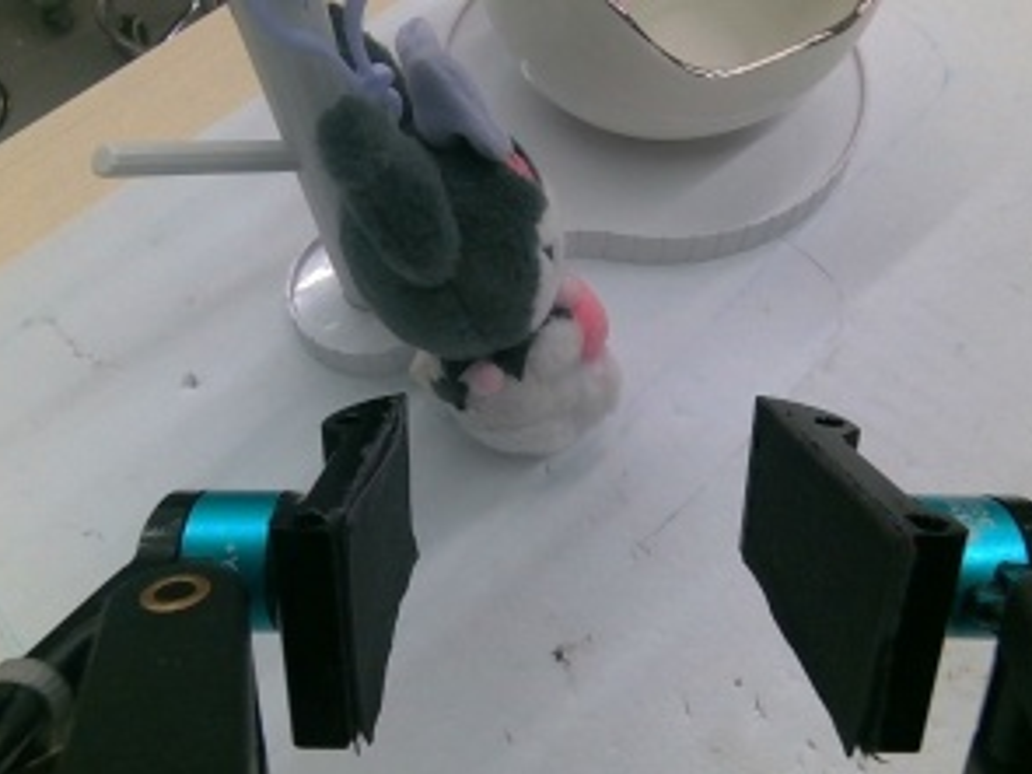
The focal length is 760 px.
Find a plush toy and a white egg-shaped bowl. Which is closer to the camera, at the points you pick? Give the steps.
Plush toy: pixel (453, 250), depth ~ 16.6 cm
White egg-shaped bowl: pixel (662, 68), depth ~ 22.5 cm
Depths: 16.6 < 22.5
Answer: plush toy
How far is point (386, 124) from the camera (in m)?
0.144
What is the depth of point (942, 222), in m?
0.283
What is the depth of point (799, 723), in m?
0.215
